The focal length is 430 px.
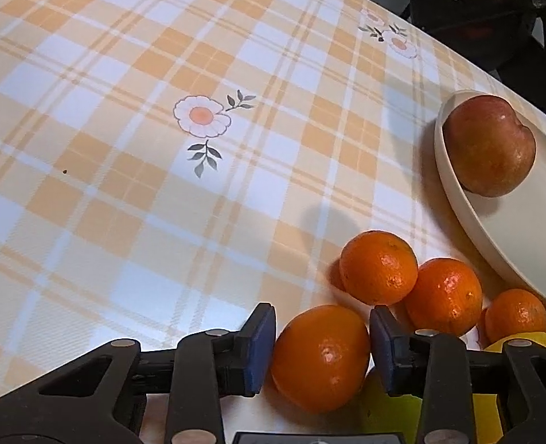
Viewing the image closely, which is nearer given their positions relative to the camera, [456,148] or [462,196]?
[462,196]

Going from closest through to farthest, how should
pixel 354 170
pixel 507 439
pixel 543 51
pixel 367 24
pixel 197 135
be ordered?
pixel 507 439 < pixel 197 135 < pixel 354 170 < pixel 367 24 < pixel 543 51

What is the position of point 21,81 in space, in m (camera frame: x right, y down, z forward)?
(-0.133, -0.071, 0.187)

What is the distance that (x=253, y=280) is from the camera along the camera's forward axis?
0.604ft

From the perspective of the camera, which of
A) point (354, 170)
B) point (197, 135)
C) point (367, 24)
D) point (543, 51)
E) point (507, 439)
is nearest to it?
point (507, 439)

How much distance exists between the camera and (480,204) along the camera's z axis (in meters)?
0.267

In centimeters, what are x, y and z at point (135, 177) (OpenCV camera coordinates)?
(-6.3, -2.0, 18.7)

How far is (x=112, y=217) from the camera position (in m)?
0.174

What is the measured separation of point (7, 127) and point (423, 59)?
1.130 ft

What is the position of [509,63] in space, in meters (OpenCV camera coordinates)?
(0.742, -0.506, 1.146)

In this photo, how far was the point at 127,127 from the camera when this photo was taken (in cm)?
19.9

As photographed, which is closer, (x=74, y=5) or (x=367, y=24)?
(x=74, y=5)

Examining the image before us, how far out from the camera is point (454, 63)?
0.392 metres

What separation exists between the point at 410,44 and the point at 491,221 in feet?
0.666

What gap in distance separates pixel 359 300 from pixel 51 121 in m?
0.167

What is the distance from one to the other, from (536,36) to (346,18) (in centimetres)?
110.6

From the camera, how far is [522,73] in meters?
1.104

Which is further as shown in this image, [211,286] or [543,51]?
[543,51]

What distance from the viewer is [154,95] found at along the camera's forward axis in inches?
8.49

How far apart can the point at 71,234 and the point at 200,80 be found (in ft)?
0.390

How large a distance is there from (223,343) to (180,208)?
9.2 centimetres

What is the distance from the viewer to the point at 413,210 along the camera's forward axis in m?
0.245

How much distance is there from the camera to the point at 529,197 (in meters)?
0.301
